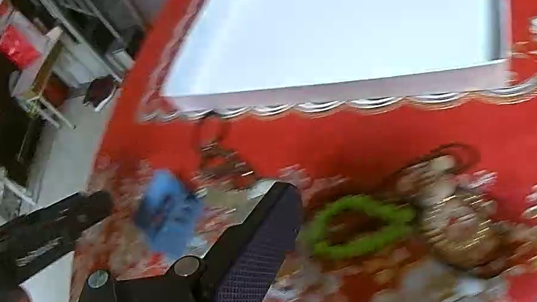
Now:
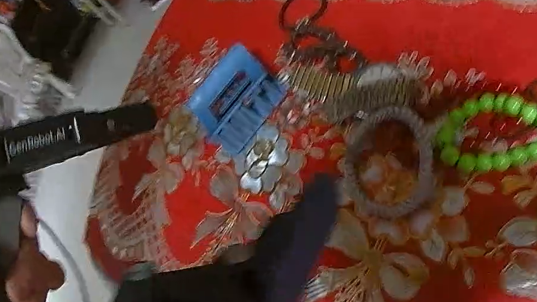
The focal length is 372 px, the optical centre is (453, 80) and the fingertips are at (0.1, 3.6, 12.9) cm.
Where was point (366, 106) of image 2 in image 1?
[260, 214]
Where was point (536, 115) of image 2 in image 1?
[381, 210]
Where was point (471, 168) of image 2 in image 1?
[339, 257]
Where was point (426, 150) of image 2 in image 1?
[302, 247]
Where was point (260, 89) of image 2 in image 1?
[185, 204]
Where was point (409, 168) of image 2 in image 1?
[297, 259]
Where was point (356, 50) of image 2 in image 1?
[251, 166]
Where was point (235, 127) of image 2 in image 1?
[171, 237]
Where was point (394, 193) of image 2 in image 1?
[289, 280]
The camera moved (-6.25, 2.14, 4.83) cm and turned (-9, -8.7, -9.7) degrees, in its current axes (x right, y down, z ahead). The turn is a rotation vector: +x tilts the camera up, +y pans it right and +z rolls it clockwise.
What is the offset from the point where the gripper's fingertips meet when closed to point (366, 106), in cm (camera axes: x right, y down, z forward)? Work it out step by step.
Same point in image 1: (260, 214)
Lens distortion: too large to triangulate
Estimated depth ≈ 20.9 cm
Right of the camera = (x − centre x) × depth ÷ focal length = (366 − 453) × 20.9 ÷ 372 = -4.9 cm
Down from the camera = (y − centre y) × depth ÷ focal length = (106 − 80) × 20.9 ÷ 372 = 1.5 cm
From the fingertips = (right, down, depth) − fingertips = (-4.9, 1.5, 20.9) − (0.1, 3.6, 12.9) = (-5.0, -2.1, 8.0) cm
Is that point where the fingertips would close? no
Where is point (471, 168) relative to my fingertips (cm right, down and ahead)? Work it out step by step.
Same point in image 1: (339, 257)
Lens distortion: too large to triangulate
Estimated depth ≈ 18.6 cm
Right of the camera = (x − centre x) × depth ÷ focal length = (471 − 453) × 18.6 ÷ 372 = 0.9 cm
Down from the camera = (y − centre y) × depth ÷ focal length = (168 − 80) × 18.6 ÷ 372 = 4.4 cm
From the fingertips = (right, down, depth) − fingertips = (0.9, 4.4, 18.6) − (0.1, 3.6, 12.9) = (0.8, 0.8, 5.7) cm
Is that point where the fingertips would close? no
